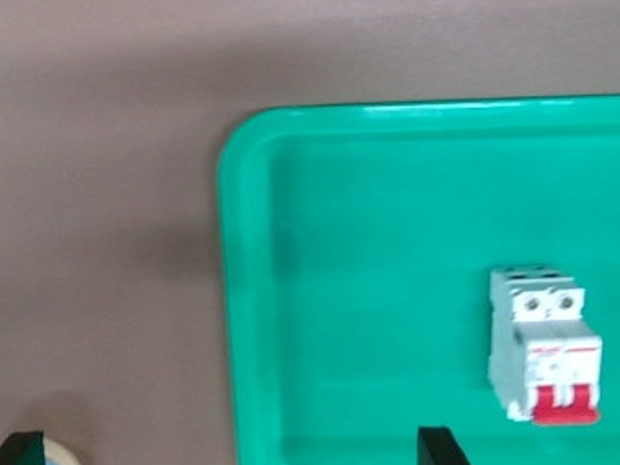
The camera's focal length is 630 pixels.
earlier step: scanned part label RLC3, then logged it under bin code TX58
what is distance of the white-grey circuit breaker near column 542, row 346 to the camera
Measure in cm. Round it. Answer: 32 cm
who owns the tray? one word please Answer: unknown
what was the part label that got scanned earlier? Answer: it was RLC3
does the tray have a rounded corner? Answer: yes, it does
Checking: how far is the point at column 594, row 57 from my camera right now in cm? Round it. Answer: 34 cm
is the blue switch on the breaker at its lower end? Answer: the switch is red, not blue
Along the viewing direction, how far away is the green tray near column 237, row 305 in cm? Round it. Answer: 35 cm
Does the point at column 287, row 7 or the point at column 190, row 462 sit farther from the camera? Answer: the point at column 190, row 462
